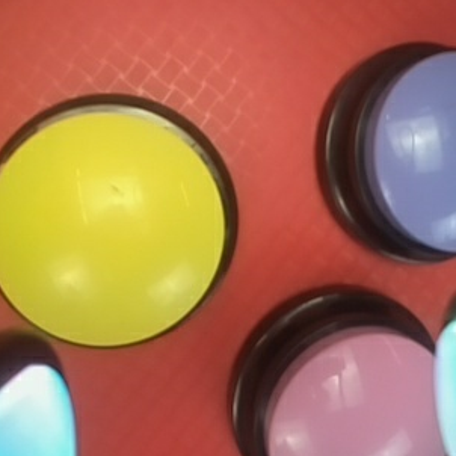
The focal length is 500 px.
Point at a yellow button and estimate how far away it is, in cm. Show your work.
Location: (107, 228)
Endpoints: (20, 311), (192, 139)
Size in pixels = √((192 - 20)² + (311 - 139)²) = 243 px
True size ≈ 7.2 cm
Distance from the camera = focal length · true size / size in pixels = 500 · 7.2 / 243 = 14.8 cm
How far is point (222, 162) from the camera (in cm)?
17.6
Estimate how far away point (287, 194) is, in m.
0.19
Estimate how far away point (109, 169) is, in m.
0.14
